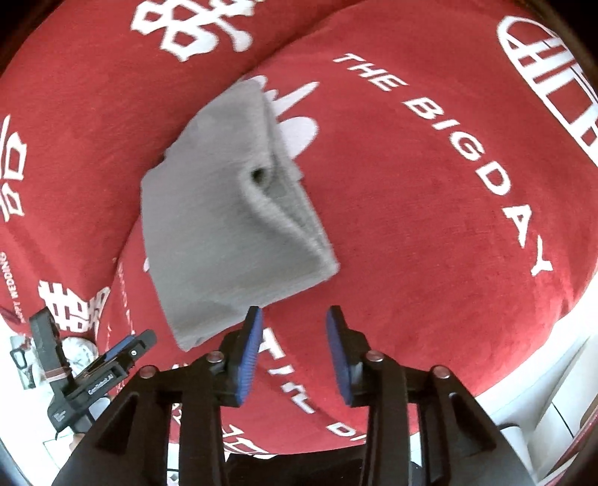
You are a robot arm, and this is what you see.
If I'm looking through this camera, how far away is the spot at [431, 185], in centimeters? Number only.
16.3

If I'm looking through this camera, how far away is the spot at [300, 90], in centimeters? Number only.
23.0

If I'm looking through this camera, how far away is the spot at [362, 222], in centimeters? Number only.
18.7

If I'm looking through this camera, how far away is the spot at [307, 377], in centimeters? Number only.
20.2

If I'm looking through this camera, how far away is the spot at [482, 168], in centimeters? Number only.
13.9

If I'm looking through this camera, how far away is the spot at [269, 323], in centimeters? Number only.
22.0

